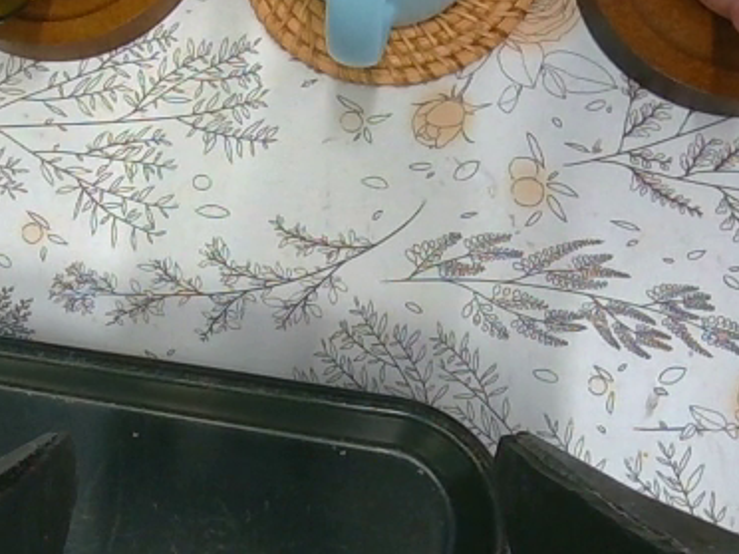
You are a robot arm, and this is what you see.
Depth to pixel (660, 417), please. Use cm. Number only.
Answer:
25.2
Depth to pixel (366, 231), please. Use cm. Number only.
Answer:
26.4
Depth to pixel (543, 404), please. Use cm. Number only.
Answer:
25.2
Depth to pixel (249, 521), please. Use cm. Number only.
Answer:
24.1
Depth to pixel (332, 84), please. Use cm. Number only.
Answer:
27.6
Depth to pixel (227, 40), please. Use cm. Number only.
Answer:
28.0
